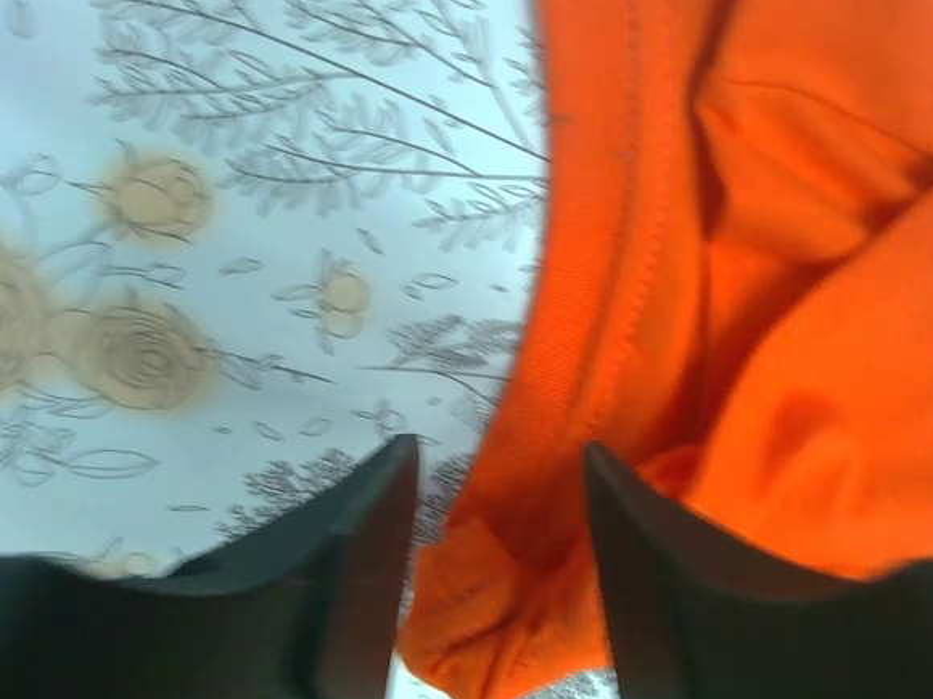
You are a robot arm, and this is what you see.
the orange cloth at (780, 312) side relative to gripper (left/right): Right
